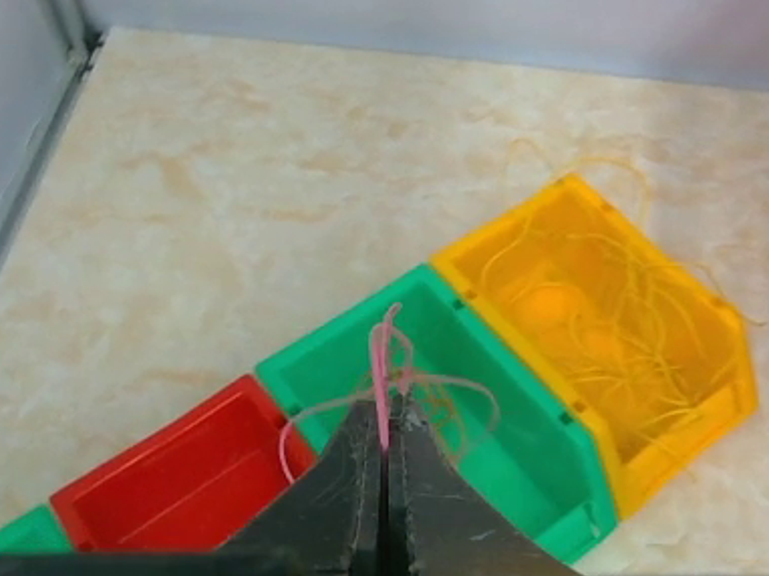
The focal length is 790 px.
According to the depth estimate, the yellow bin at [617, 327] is 52.8 centimeters from the camera.
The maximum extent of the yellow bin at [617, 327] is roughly 18.0 centimeters.
